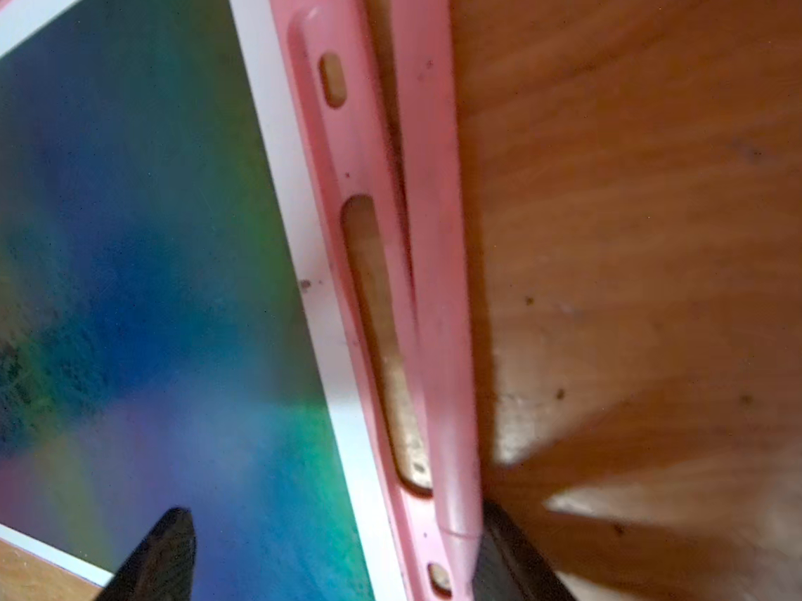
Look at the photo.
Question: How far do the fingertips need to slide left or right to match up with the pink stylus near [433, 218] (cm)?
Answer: Right: 1.6 cm

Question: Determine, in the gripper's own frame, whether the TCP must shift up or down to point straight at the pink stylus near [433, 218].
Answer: Up

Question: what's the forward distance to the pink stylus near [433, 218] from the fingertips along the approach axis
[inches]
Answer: Approximately 0.5 in

